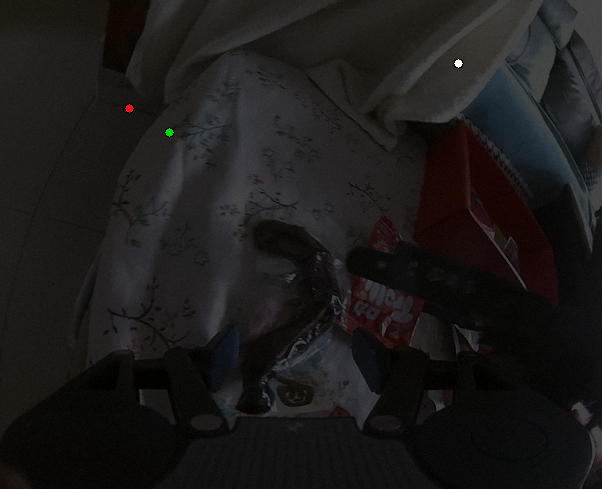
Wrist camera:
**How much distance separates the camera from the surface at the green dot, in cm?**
20.1cm.

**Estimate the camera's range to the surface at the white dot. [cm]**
24.8cm.

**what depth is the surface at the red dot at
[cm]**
46.4cm.

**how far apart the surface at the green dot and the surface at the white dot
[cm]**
28.8cm.

